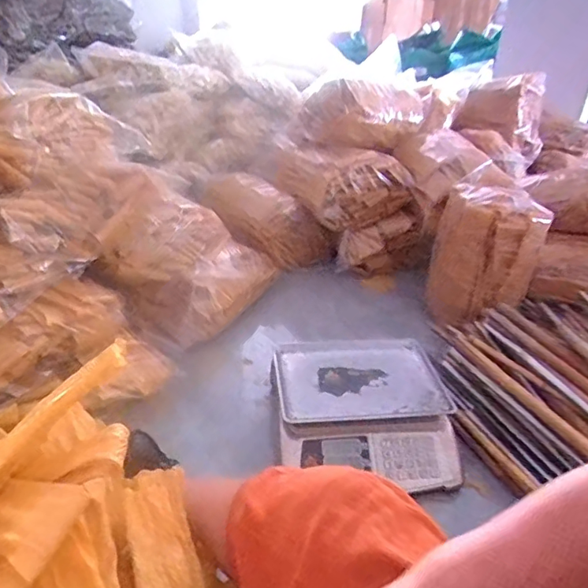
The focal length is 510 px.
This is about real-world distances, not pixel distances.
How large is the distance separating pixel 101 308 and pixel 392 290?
2.984 feet

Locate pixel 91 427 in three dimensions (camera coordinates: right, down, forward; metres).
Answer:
(-0.303, 0.200, 0.762)

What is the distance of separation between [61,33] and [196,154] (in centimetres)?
80.9

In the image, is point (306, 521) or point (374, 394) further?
point (374, 394)

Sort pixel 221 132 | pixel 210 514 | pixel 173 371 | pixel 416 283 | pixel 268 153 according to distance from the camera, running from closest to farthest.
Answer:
pixel 210 514, pixel 173 371, pixel 416 283, pixel 268 153, pixel 221 132

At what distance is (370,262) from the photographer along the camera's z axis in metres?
1.600

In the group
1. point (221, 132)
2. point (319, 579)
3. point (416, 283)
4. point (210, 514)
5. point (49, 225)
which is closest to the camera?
point (319, 579)

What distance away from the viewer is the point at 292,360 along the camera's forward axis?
1.104 m

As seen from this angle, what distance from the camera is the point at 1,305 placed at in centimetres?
96.3

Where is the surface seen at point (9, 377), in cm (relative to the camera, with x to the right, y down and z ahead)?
(-51.9, 15.1, 92.8)

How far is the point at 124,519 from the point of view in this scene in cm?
56.9

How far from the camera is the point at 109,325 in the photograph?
3.492 feet

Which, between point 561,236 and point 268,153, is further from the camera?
point 268,153

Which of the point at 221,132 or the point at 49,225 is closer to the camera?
the point at 49,225

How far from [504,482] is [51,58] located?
1.873 m

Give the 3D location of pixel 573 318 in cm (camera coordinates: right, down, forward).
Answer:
(73.5, 6.3, 134.1)

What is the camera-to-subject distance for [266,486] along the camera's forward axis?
60.1 centimetres

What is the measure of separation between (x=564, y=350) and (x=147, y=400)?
868mm

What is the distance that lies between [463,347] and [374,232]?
1.590 ft

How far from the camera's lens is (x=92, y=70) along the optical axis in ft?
5.821

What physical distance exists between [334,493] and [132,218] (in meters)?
0.839

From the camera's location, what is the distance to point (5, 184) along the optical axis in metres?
1.021

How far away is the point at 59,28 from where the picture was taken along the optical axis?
2079mm
